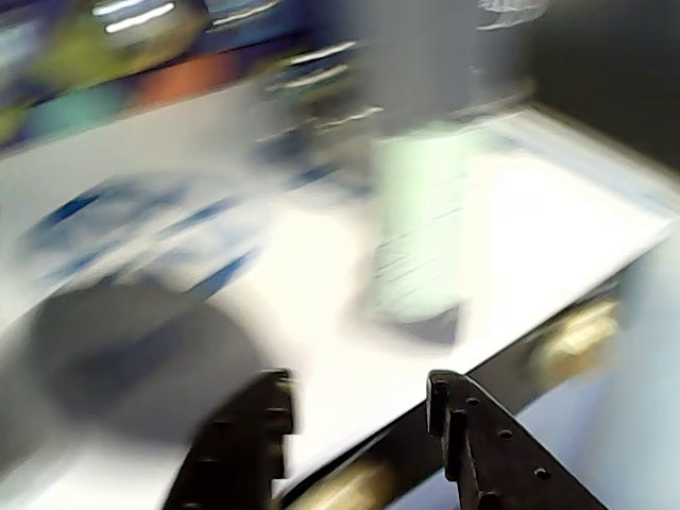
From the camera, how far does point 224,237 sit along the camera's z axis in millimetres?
260

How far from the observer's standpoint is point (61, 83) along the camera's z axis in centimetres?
33.8

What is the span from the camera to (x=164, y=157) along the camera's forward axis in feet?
1.02

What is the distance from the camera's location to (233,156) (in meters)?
0.31

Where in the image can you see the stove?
(128, 351)

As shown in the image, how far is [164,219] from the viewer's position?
0.887ft

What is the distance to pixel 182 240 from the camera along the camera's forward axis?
0.848 feet

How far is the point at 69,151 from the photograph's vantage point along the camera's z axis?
318 mm
